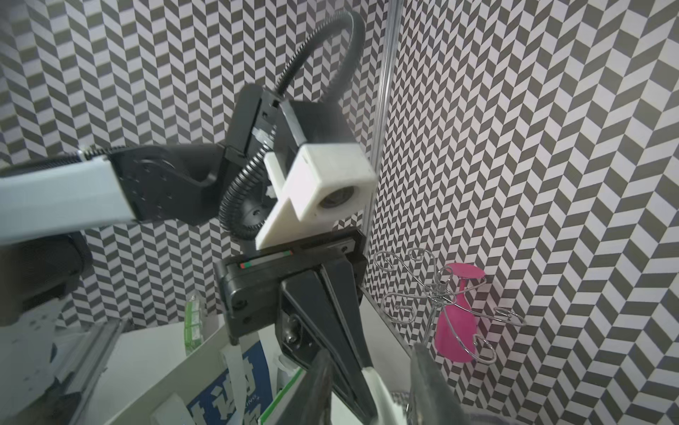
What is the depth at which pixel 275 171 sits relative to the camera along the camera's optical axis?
0.366ft

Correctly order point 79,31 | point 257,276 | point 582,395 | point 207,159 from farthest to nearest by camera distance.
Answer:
point 79,31 > point 582,395 > point 207,159 > point 257,276

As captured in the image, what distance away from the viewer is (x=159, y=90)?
55.5 cm

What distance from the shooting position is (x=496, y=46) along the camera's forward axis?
46.2 cm

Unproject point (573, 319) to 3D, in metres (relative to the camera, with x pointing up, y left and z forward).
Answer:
(-0.138, -0.328, 0.358)

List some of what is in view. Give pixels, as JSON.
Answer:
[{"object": "wire rack", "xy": [433, 291]}, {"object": "pink glass", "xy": [456, 324]}]

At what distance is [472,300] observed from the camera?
1.675 feet

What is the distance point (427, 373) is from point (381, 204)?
29.72 inches

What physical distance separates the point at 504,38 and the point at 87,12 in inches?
32.32

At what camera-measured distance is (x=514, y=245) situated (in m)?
0.44

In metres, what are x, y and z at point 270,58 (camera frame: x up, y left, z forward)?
(0.400, 0.227, 0.623)

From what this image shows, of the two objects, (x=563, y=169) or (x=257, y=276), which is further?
(x=563, y=169)

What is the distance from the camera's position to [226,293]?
0.411 ft

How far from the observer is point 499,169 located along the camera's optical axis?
460 mm

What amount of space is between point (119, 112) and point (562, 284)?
935 millimetres

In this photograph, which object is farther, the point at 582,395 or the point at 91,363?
the point at 91,363

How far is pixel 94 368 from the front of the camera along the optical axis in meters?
0.53

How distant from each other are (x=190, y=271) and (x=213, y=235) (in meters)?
0.12
